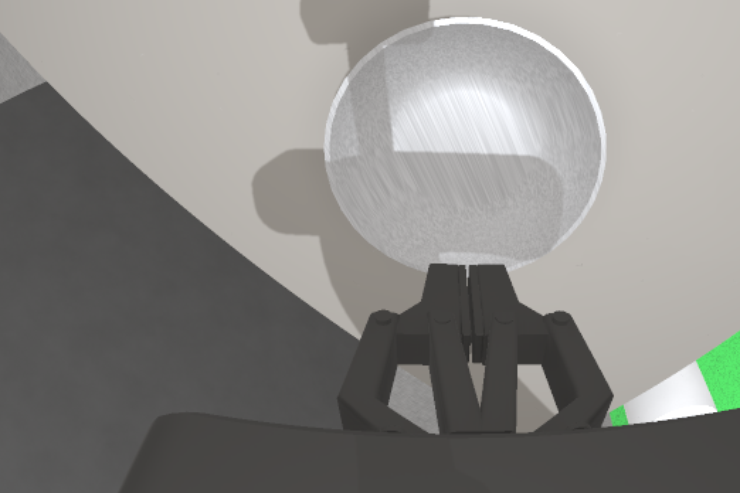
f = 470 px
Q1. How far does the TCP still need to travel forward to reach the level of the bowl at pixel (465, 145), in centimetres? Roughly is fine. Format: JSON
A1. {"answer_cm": 13}

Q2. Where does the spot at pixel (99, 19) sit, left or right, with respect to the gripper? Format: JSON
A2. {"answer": "left"}

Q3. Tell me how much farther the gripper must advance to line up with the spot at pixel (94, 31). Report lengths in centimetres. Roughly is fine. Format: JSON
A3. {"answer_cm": 14}

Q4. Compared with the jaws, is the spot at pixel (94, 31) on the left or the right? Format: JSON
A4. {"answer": "left"}

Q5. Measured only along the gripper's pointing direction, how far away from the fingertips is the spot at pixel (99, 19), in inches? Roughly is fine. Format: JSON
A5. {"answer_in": 6}

